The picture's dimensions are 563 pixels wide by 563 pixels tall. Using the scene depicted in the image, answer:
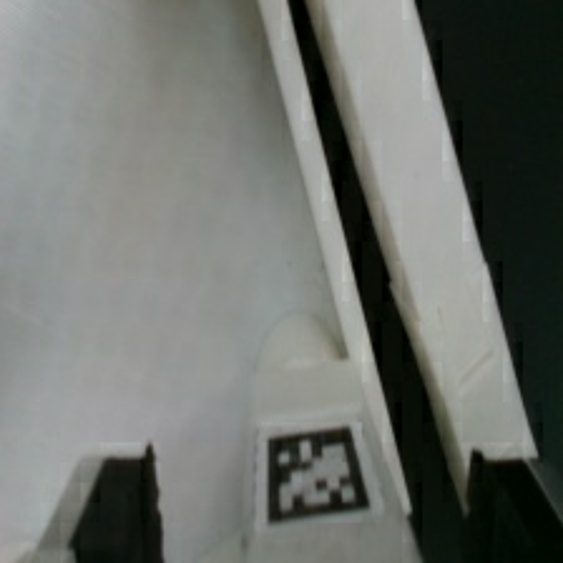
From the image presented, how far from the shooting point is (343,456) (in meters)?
0.087

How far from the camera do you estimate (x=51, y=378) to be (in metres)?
0.141

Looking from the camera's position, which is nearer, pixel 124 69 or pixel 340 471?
pixel 340 471

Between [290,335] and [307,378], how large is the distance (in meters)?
0.031

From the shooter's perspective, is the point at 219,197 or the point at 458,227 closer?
the point at 458,227

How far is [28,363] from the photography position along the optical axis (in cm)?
14.0

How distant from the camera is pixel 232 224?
136 mm

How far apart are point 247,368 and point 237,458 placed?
0.81 inches

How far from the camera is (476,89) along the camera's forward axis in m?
0.135

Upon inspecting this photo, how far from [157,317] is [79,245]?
29 mm

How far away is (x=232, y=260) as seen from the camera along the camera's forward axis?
0.138 m

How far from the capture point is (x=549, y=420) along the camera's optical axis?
153 mm

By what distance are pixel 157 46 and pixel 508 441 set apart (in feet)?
0.424

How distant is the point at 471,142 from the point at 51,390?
15.5 centimetres

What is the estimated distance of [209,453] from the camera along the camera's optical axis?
0.148 m

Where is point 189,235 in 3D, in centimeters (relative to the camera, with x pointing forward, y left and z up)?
(13.6, 3.3, 0.8)

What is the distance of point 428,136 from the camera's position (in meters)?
0.107

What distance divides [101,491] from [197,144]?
0.074m

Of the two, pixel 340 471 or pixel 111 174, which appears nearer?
pixel 340 471

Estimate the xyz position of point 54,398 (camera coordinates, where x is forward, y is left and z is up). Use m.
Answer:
(0.142, 0.083, -0.024)

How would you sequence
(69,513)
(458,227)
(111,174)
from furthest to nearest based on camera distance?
(111,174) → (458,227) → (69,513)

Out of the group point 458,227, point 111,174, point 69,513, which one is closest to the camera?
point 69,513

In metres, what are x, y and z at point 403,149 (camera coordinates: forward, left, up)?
(0.108, -0.032, 0.019)
